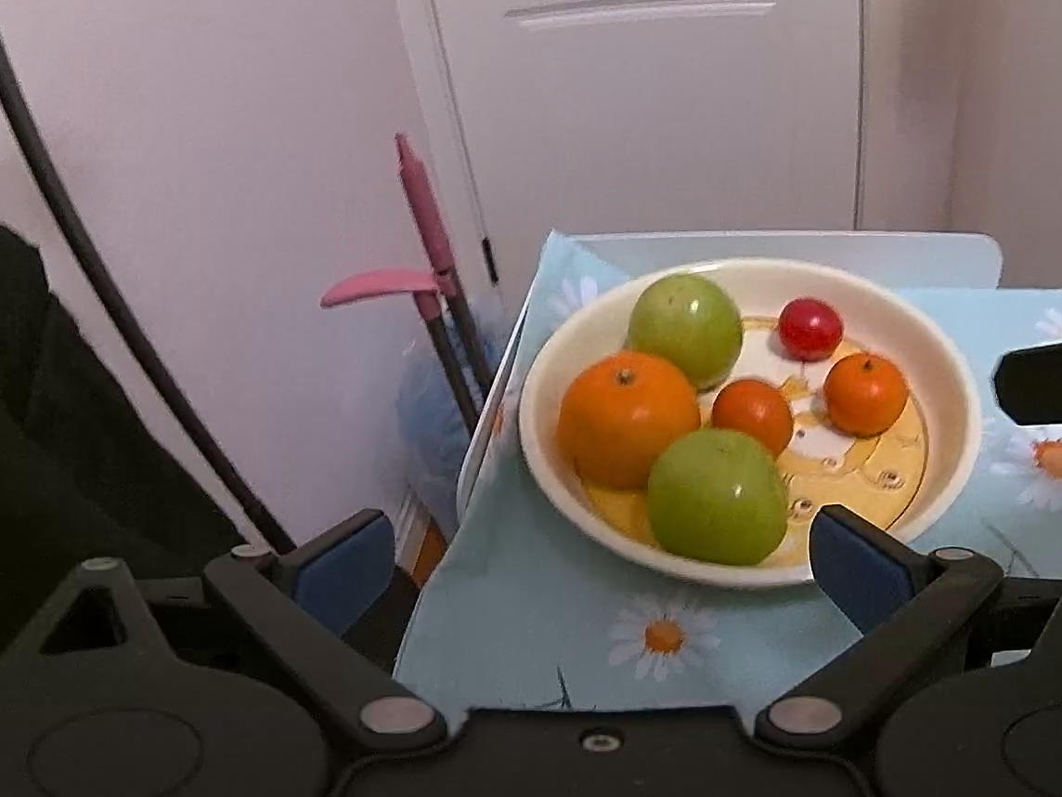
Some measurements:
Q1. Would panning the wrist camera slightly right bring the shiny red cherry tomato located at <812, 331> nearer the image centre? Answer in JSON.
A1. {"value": "yes"}

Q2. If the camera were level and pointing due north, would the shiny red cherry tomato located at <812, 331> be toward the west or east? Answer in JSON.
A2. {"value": "east"}

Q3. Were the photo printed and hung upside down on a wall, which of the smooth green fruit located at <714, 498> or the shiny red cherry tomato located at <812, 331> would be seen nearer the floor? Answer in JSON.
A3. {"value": "the shiny red cherry tomato"}

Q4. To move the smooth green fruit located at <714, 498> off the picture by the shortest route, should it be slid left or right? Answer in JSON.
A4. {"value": "right"}

